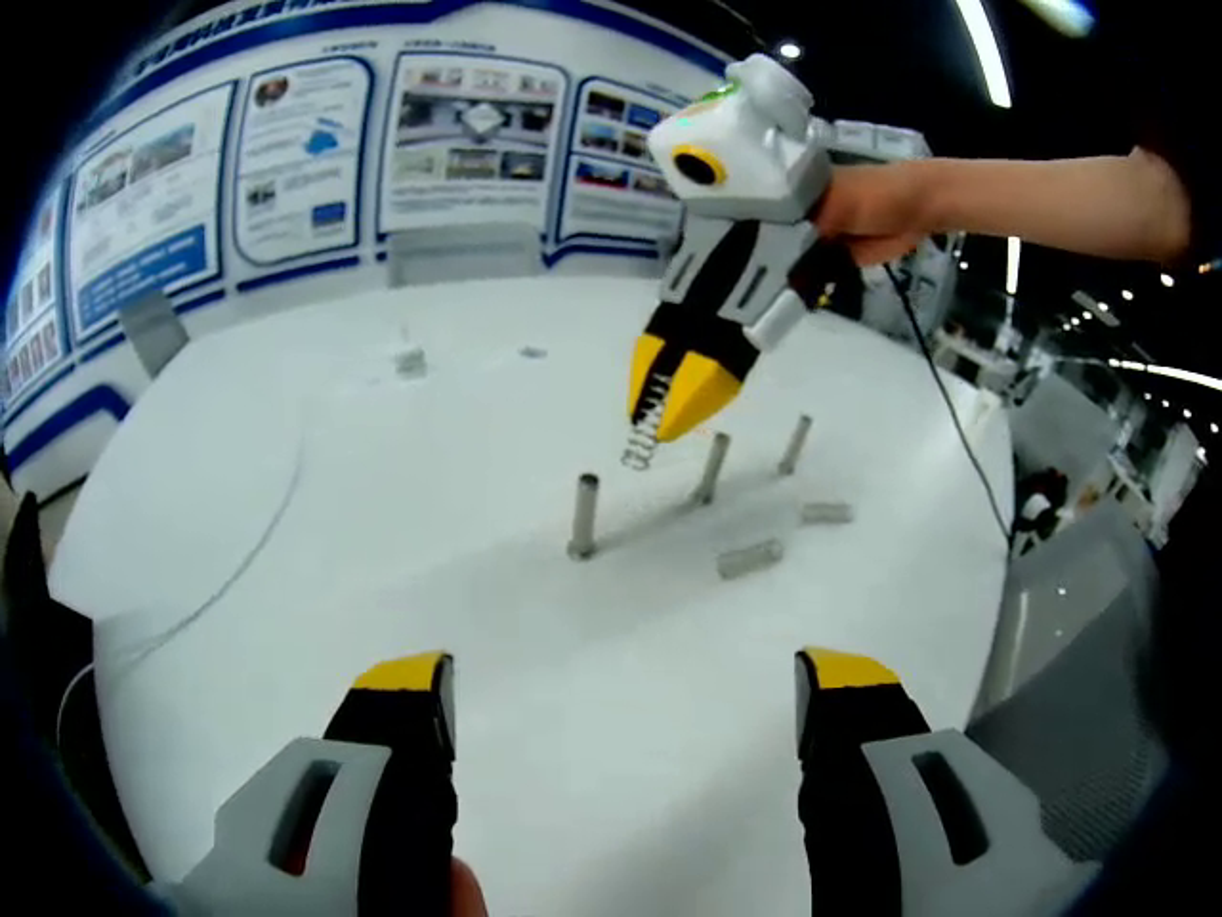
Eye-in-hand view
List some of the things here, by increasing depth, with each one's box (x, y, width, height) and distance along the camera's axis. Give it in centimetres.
small white object: [745, 287, 61, 65], 16.7 cm
metal peg: [567, 474, 33, 86], 24.3 cm
small white object: [716, 539, 69, 42], 25.1 cm
small white object: [800, 502, 53, 23], 30.6 cm
metal peg: [693, 432, 38, 72], 30.9 cm
metal peg: [779, 415, 32, 61], 36.4 cm
small white object: [393, 344, 35, 34], 39.9 cm
gray chair: [388, 224, 154, 64], 90.5 cm
information poster board: [558, 78, 124, 165], 204.2 cm

